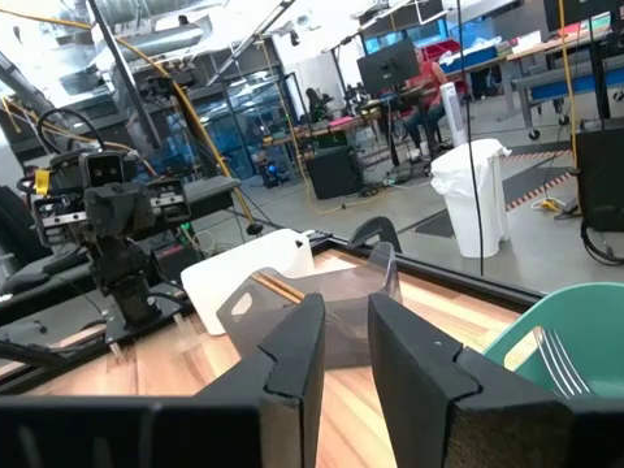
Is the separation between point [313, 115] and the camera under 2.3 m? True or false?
false
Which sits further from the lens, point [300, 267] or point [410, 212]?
Probably point [410, 212].
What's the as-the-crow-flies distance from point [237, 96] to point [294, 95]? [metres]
0.70 m
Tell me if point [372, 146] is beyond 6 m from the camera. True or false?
false
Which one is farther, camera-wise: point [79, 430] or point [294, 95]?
The farther one is point [294, 95].
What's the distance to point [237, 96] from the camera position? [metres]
Looks like 5.15 m.
